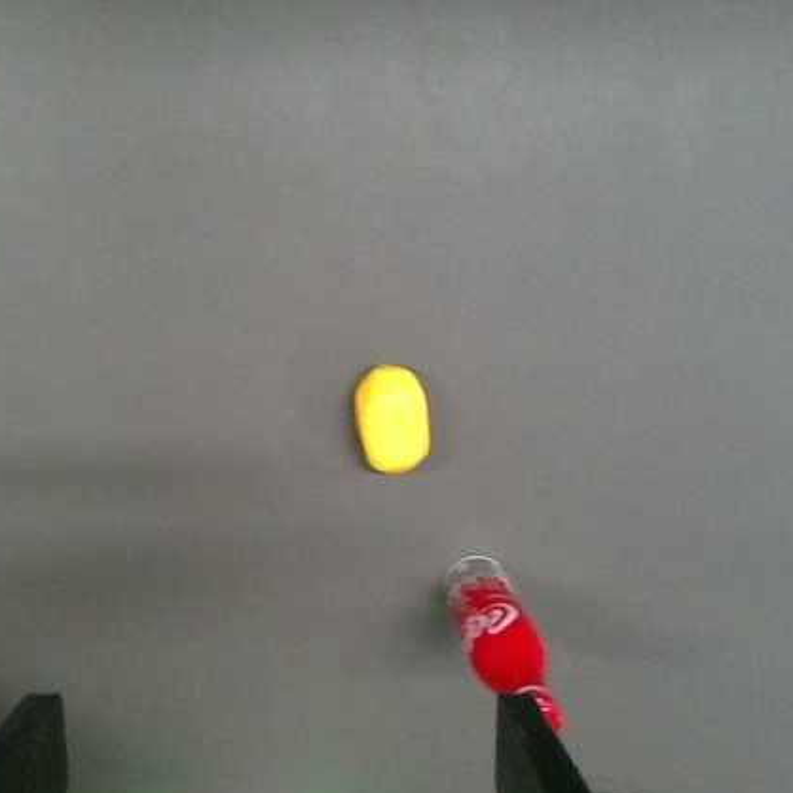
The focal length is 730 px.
Input: From the wrist camera view, is the bottle at pixel (505, 645) on the gripper's left side? Answer in JSON.
Output: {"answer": false}
Input: What's the along-axis gap between the gripper tips and the bottle at pixel (505, 645) in millimeters? Answer in JSON.
Output: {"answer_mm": 313}
